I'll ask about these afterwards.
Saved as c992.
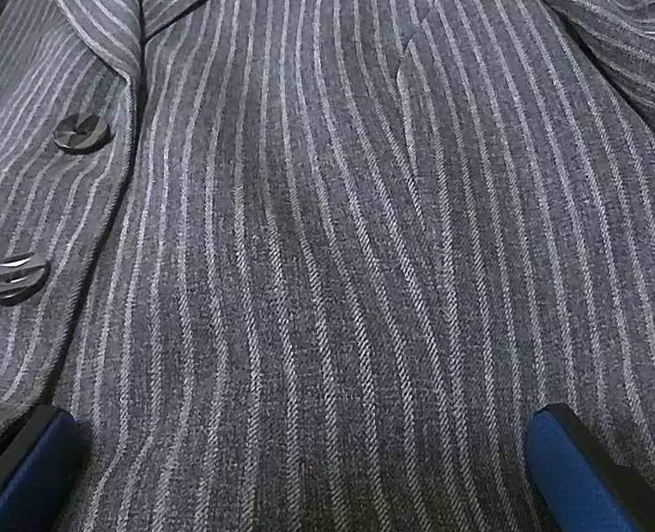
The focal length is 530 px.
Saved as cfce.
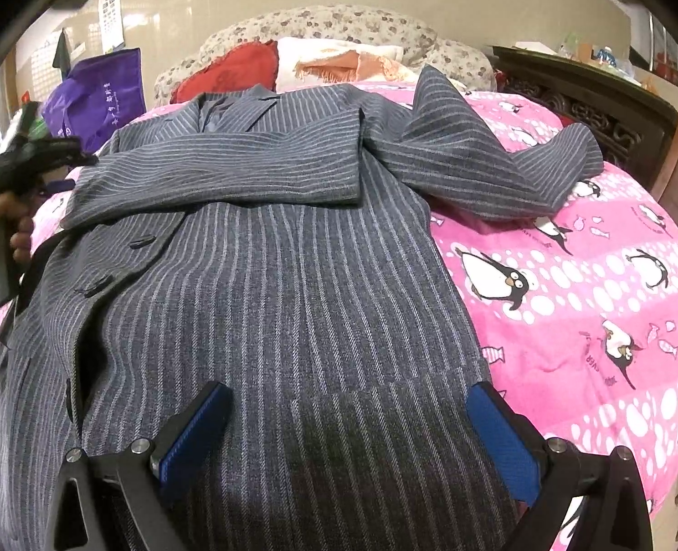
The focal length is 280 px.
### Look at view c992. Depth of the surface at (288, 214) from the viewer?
13.5cm

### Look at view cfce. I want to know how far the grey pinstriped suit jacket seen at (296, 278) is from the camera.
13.5cm

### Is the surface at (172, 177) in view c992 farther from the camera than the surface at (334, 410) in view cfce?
Yes

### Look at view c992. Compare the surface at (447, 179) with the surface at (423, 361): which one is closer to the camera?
The surface at (423, 361)

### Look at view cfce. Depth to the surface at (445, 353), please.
10.7cm

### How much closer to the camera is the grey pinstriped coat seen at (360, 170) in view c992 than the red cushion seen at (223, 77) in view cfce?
54.7cm

